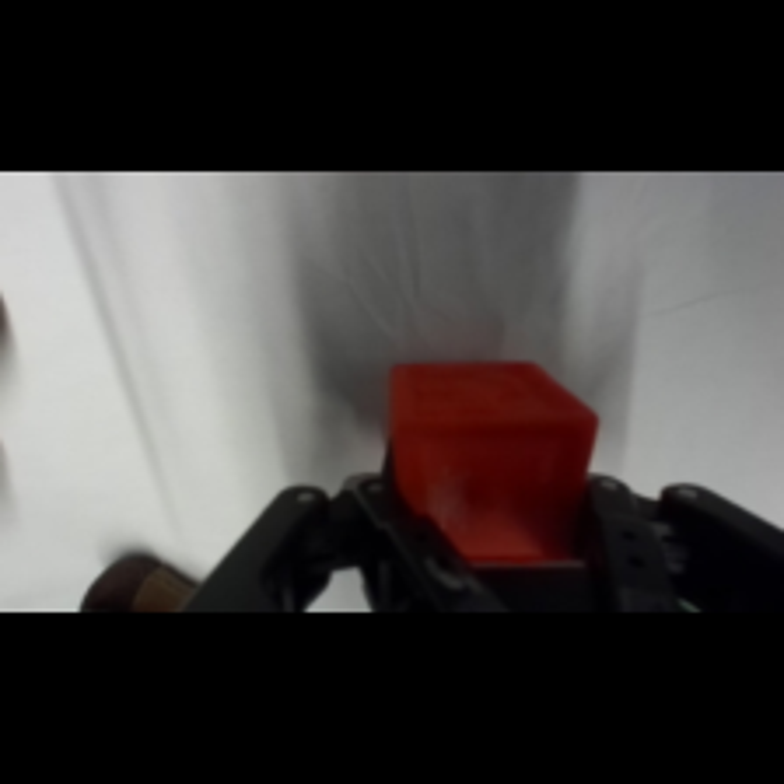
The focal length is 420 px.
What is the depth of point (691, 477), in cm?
18.0
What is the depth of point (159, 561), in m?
0.202
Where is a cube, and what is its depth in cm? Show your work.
Location: (484, 460)
Endpoints: (393, 465), (586, 465)
Size in the image = 586 − 393 = 193 px
Real size ≈ 5.6 cm
Depth = focal length × real size ÷ size in the image = 420 × 5.6 ÷ 193 = 12.2 cm
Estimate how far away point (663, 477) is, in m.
0.180
